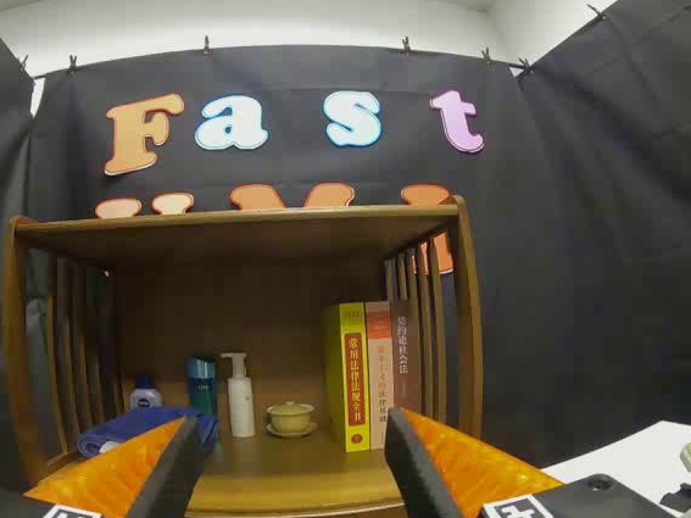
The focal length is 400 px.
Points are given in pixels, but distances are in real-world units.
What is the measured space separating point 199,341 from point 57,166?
36.39 inches

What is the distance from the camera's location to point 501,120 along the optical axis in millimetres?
1434

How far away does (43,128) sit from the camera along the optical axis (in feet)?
3.501

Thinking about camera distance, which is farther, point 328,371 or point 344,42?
point 344,42

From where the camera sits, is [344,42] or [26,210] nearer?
[26,210]

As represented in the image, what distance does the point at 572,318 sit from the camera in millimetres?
1270

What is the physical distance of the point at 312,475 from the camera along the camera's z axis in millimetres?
488

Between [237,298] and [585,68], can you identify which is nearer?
[237,298]

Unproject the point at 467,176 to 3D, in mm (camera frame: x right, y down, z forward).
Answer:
(430, -328, 1323)

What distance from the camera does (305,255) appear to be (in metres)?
0.691

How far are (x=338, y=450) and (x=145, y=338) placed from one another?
1.454 feet

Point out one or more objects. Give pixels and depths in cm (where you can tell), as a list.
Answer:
- countertop [294, 473]: 49.9 cm
- small jar [145, 394]: 64.0 cm
- folded blue cloth [117, 433]: 47.1 cm
- white table [659, 467]
- wooden top shelf [233, 229]: 47.5 cm
- white pump bottle [239, 397]: 67.0 cm

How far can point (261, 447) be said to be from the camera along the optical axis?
60.6 centimetres

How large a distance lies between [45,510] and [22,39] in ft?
7.563

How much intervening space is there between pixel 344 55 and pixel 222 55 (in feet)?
1.521

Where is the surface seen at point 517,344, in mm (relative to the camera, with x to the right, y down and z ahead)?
(581, 319, 1222)

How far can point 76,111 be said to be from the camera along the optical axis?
3.611 feet

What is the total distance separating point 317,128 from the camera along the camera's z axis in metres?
1.240
